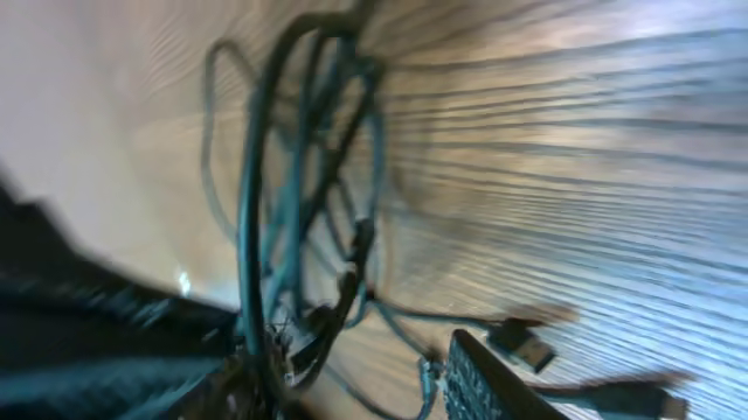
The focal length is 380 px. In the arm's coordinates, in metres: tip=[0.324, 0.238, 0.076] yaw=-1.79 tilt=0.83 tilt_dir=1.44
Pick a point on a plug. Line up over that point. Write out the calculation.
Plug: at (521, 342)
Spot straight below the gripper: (532, 229)
Gap right in the image ≈ 0.010 m (measured in the arm's xy plane; from this camera angle, the point appears left of the landing spot)
Gap up in the image ≈ -0.046 m
Image right, in the arm's axes = (cos(yaw), sin(yaw)) = (cos(-1.79), sin(-1.79)) = (-0.217, -0.976)
Image up, in the arm's axes = (-sin(yaw), cos(yaw)) = (0.976, -0.217)
Move = gap right × image right + gap up × image up = 0.010 × (-0.217, -0.976) + (-0.046) × (0.976, -0.217) = (-0.047, 0.000) m
Target = tip + move = (0.324, 0.238) + (-0.047, 0.000) = (0.277, 0.238) m
Distance to move = √((-0.047)² + 0.000²) = 0.047 m
Lined up before moving (within 0.02 m)? 0.047 ≥ 0.02, so no
